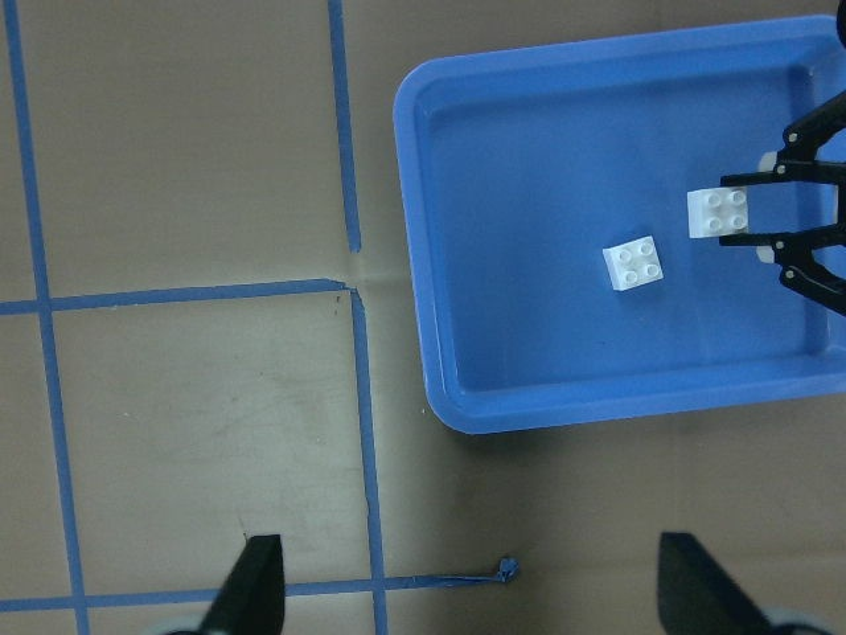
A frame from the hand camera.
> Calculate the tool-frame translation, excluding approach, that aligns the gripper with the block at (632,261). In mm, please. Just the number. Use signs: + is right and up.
[+135, +67]
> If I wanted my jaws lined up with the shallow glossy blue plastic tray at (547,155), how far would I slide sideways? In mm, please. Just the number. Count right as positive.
+76
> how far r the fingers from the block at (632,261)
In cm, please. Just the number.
33.1
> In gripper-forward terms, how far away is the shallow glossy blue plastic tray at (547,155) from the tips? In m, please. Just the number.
0.316
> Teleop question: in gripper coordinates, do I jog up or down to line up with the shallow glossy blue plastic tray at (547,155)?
up
